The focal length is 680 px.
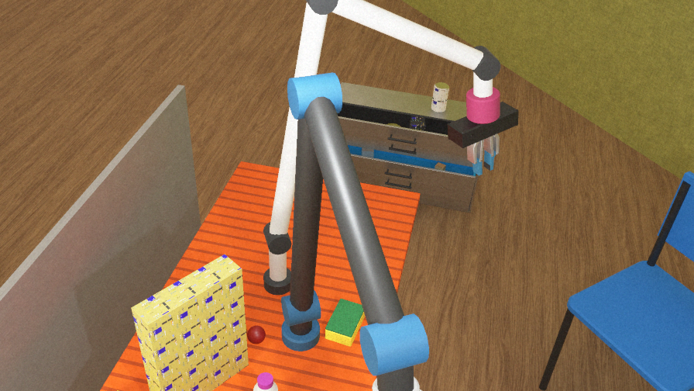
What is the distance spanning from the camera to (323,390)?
1.400 metres

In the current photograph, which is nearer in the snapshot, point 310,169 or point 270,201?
point 310,169

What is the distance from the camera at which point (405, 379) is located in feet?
2.865

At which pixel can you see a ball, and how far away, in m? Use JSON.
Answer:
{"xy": [255, 334], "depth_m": 1.461}

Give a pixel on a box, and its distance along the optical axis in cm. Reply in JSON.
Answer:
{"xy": [194, 330], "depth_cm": 124.8}

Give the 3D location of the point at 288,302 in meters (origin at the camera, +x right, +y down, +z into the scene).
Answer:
(-0.122, 0.221, 1.416)

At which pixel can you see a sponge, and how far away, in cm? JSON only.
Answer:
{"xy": [345, 322], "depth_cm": 149.7}

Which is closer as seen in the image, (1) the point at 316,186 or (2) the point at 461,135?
(1) the point at 316,186

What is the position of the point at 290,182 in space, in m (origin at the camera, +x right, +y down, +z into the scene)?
(-0.118, -0.027, 1.417)

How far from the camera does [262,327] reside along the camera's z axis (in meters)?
1.480

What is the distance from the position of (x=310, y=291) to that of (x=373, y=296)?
1.680ft

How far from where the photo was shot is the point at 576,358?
2636 mm

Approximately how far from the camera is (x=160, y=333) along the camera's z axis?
118.4 cm

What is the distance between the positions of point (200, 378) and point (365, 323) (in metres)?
0.397

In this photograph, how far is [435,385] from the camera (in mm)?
2507

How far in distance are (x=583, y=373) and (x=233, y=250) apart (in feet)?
5.130

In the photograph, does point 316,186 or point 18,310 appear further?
point 18,310

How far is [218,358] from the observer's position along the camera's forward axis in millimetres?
1349

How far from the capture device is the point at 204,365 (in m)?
1.324

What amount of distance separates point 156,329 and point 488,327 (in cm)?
183.0
